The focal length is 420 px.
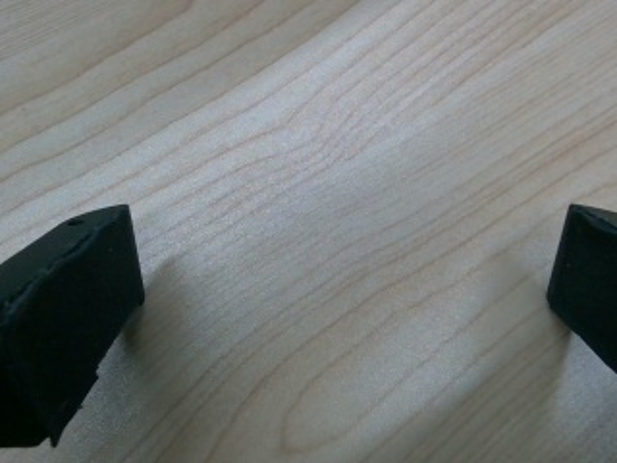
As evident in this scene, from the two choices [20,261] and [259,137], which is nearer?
[20,261]

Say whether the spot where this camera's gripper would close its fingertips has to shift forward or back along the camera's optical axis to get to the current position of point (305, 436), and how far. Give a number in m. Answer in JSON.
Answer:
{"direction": "back", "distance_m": 0.021}

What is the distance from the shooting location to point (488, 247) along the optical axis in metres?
0.106

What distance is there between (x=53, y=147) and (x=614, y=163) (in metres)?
0.156

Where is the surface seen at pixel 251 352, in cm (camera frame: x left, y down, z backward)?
(1.3, 2.8, -9.7)

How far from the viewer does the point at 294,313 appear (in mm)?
100

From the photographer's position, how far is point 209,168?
11.4cm

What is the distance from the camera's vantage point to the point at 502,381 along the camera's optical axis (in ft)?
0.308

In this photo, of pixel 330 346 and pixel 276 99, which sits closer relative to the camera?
pixel 330 346

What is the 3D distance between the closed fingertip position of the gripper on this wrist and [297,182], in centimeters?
2.1

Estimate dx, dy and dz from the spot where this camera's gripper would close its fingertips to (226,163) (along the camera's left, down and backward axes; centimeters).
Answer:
(3.4, -2.1, -0.3)

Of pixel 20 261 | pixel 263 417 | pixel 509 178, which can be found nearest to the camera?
pixel 20 261

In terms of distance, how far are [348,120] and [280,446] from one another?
8.5cm

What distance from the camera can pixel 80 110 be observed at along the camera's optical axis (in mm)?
121

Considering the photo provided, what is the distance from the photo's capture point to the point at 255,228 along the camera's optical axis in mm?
108

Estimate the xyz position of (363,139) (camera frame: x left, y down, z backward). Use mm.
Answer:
(-15, -26, -117)

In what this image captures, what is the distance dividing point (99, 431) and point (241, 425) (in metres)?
0.031

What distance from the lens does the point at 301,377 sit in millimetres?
94

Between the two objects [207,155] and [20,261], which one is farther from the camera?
[207,155]

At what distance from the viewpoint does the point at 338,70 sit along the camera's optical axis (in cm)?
12.6

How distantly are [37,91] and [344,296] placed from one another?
0.107m

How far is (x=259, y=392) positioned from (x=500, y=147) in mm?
91

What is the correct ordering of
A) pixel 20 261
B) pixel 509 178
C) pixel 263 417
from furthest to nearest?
1. pixel 509 178
2. pixel 263 417
3. pixel 20 261

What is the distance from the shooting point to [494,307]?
10.0 cm

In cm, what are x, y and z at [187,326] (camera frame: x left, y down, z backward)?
(2.8, 2.2, -9.9)

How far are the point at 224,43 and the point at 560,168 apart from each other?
0.344 feet

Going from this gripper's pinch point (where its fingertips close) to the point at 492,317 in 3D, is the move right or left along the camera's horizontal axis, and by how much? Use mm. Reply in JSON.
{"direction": "right", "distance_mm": 32}
